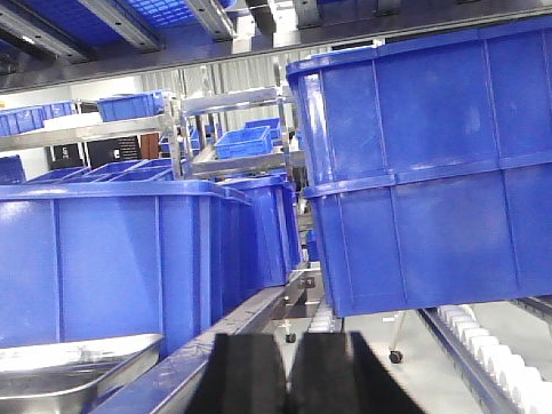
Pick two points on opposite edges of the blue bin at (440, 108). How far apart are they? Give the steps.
Physical span ~ 15.2 cm
Endpoints: (429, 36), (449, 163)
Span in the image = sqrt((449 - 429)**2 + (163 - 36)**2) = 129 px
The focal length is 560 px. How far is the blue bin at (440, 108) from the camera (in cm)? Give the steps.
Depth = focal length * physical span / span in the image = 560 * 15.2 / 129 = 66.0 cm
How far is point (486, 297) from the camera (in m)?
0.604
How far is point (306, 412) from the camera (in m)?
0.087
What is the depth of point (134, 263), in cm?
54.5
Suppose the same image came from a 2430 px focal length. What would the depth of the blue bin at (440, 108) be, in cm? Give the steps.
Depth = focal length * physical span / span in the image = 2430 * 15.2 / 129 = 286.3 cm
